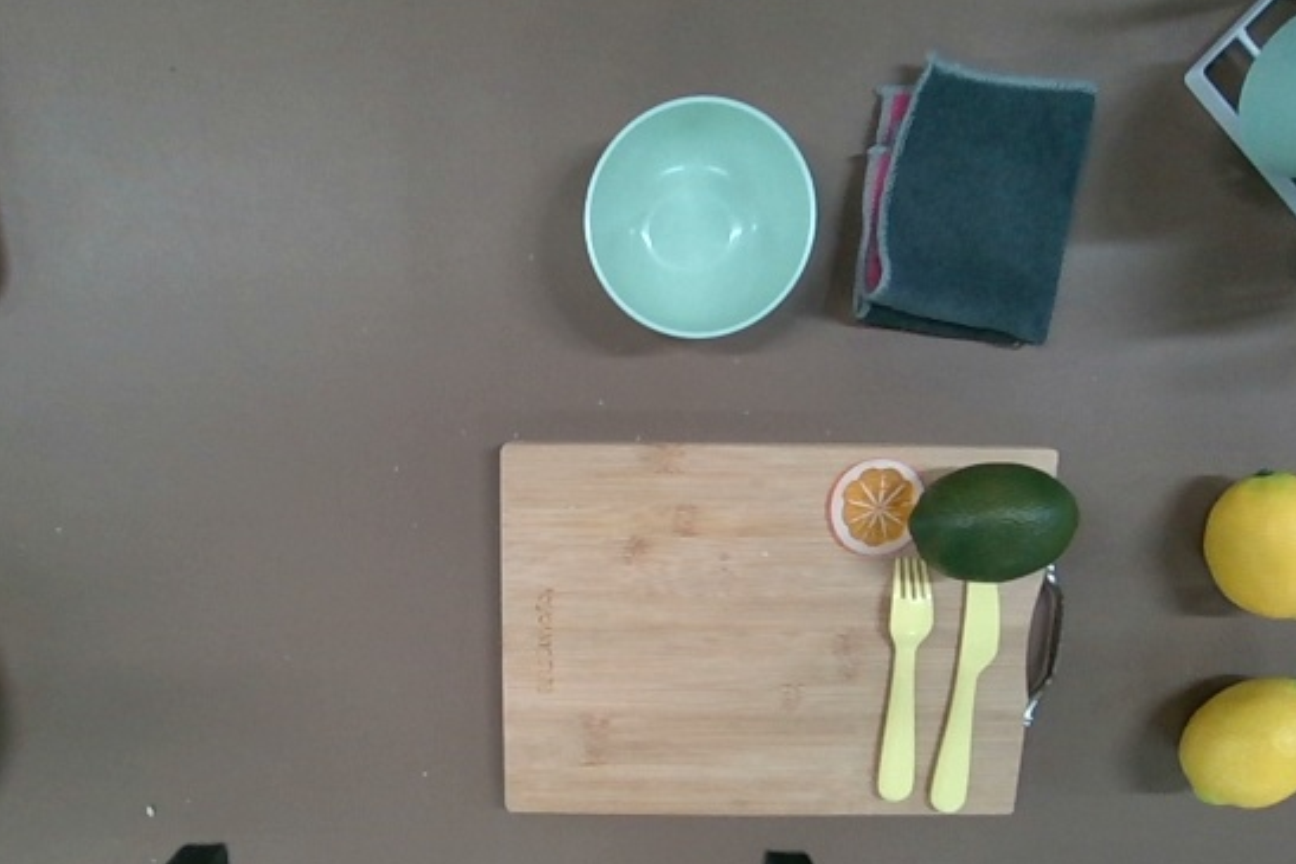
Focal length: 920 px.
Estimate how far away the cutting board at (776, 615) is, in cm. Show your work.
True size ≈ 23.8 cm
Edge pixels: (775, 816), (777, 447)
Size in pixels = √((777 − 775)² + (816 − 447)²) = 369 px
Depth = focal length × true size / size in pixels = 920 × 23.8 / 369 = 59.3 cm
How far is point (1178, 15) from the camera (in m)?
0.494
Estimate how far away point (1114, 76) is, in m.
0.501
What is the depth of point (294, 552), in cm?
57.0
